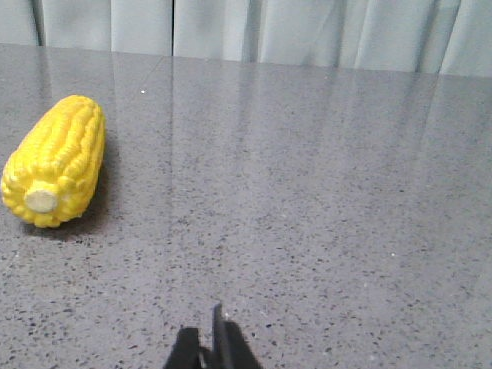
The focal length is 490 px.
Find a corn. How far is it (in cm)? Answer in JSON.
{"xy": [49, 177], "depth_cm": 26.6}
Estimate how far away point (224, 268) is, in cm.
26.7
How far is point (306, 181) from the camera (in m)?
0.372
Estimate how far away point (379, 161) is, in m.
0.414
